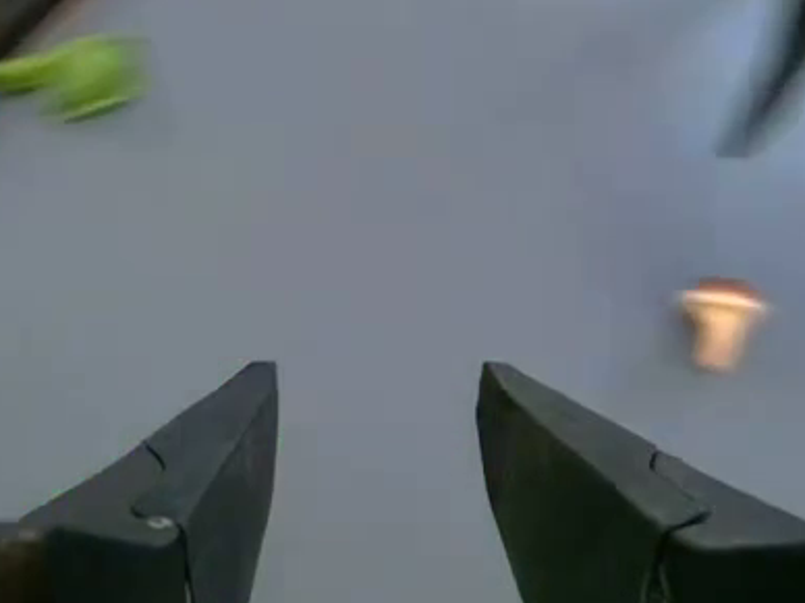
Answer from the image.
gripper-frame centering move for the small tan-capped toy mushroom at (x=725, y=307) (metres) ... right by 0.144; down by 0.046
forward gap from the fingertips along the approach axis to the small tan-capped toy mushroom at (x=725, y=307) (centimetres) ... 14.1
